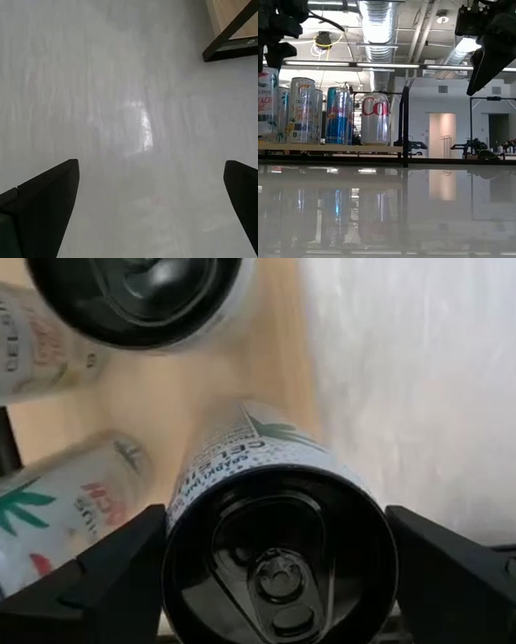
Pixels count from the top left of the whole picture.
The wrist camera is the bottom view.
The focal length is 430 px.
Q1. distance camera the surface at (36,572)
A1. Somewhere near 0.138 m.

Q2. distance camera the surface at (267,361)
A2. Somewhere near 0.244 m.

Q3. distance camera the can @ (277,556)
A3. Somewhere near 0.088 m.

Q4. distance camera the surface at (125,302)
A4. Somewhere near 0.103 m.

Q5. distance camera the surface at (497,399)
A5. Somewhere near 0.272 m.

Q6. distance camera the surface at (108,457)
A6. Somewhere near 0.225 m.

